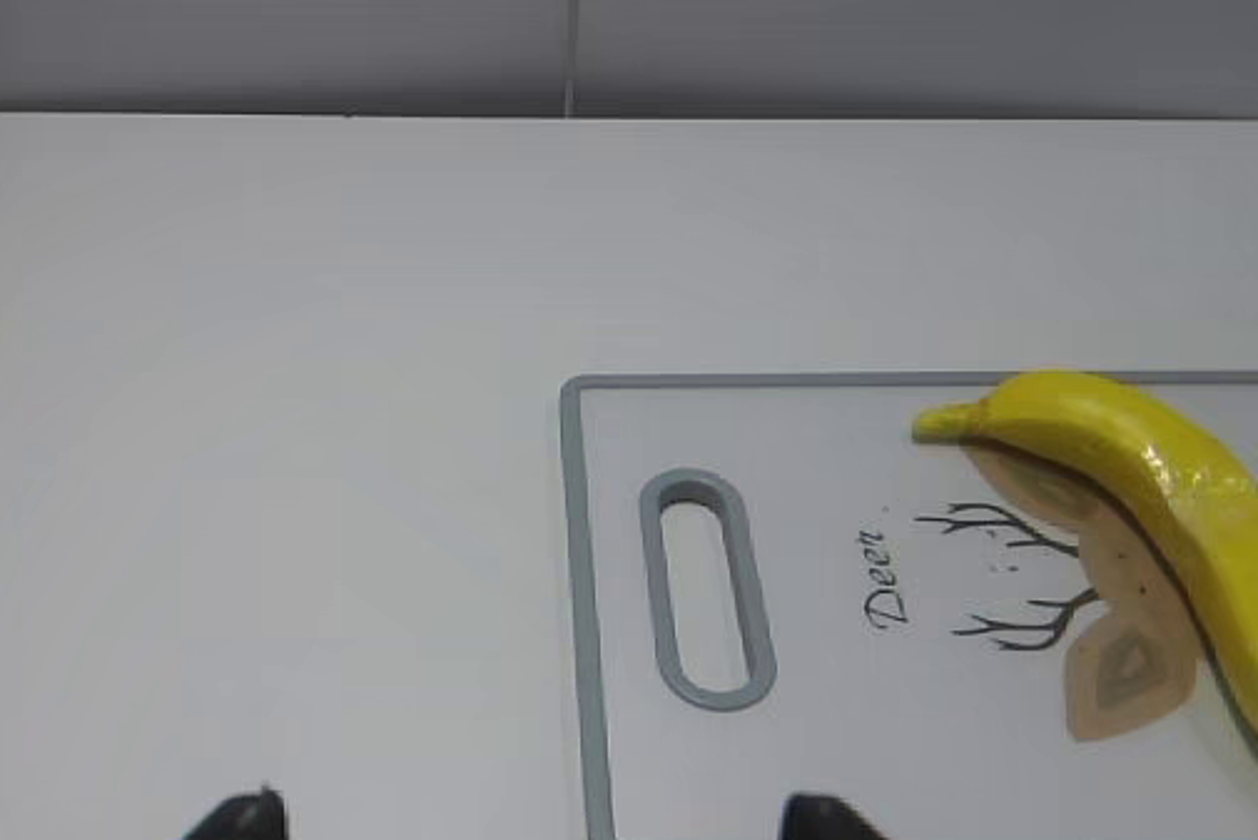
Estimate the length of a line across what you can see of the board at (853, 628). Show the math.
Physical size ≈ 21.5 cm
Endpoints: (575, 630), (1195, 627)
Apparent size = sqrt((1195 - 575)^2 + (630 - 627)^2) = 620 px
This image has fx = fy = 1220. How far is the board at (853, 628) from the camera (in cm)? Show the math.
Distance = focal length * physical size / apparent size = 1220 * 21.5 / 620 = 42.3 cm
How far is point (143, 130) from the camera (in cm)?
66.7
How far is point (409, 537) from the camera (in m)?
0.47
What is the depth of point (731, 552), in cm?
45.5
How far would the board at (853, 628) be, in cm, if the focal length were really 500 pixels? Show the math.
Distance = focal length * physical size / apparent size = 500 * 21.5 / 620 = 17.3 cm
